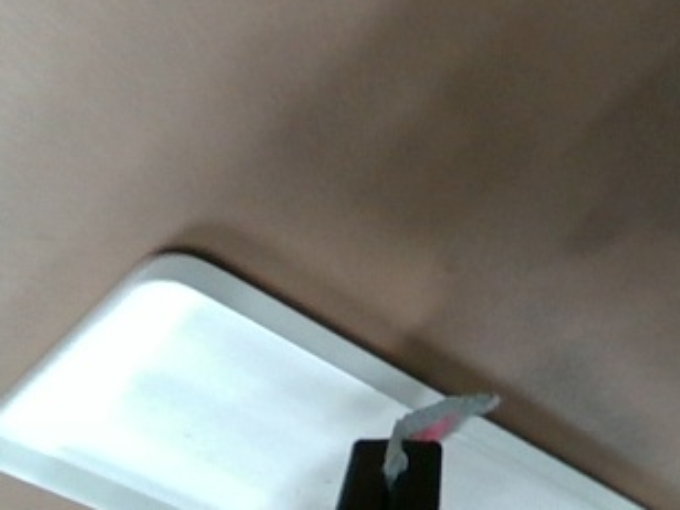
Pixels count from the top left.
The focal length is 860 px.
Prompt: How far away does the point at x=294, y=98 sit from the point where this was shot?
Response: I'd say 162 millimetres.

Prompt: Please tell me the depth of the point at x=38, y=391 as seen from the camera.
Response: Close to 236 millimetres.

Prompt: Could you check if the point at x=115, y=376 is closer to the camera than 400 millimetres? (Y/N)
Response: Y

